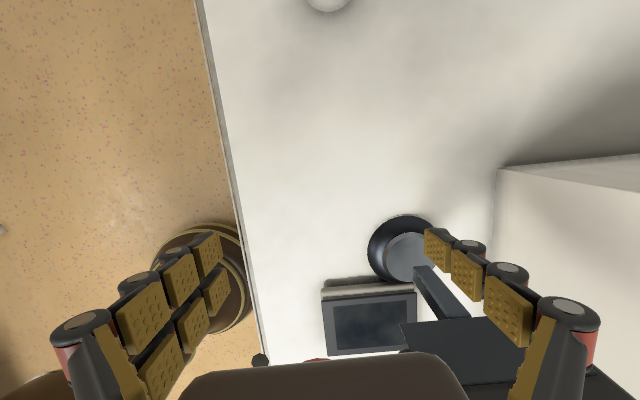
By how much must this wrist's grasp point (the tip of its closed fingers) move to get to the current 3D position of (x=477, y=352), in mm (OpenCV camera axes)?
(113, 77, 16)

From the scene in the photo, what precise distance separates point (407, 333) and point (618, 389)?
4.78 inches

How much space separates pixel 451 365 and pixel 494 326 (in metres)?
0.059

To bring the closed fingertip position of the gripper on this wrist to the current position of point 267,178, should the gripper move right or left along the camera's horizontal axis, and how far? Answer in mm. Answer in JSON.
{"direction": "left", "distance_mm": 76}

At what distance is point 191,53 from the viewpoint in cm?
107.1

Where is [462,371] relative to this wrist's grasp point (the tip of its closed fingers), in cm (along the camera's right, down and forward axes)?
(9.4, 8.3, 0.3)

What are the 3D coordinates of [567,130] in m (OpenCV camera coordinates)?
(0.329, -0.092, 0.330)

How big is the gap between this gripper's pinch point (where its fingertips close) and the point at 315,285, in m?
0.242

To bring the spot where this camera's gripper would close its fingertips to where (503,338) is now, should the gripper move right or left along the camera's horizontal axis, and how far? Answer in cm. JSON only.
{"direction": "right", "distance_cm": 13.9}

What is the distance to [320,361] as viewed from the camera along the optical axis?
0.098ft

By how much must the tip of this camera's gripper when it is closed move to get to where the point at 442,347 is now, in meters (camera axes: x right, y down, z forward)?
(0.091, 0.078, 0.023)

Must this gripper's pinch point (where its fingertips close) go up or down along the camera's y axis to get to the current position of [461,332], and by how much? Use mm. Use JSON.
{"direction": "down", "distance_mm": 73}

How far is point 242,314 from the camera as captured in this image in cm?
115.8

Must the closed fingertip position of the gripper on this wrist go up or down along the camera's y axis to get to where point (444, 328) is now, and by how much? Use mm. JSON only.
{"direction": "down", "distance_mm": 73}

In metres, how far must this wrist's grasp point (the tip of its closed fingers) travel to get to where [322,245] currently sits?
0.208

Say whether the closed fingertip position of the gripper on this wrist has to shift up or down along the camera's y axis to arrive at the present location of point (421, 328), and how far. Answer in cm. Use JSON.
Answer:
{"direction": "down", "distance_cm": 7.4}

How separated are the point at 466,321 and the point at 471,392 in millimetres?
64

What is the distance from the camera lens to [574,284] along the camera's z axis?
247 millimetres

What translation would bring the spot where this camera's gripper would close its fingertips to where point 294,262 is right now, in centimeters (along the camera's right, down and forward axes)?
(-4.1, 6.1, 21.1)

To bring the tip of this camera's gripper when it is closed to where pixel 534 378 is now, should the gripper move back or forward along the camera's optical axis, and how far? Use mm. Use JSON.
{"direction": "back", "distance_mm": 103}
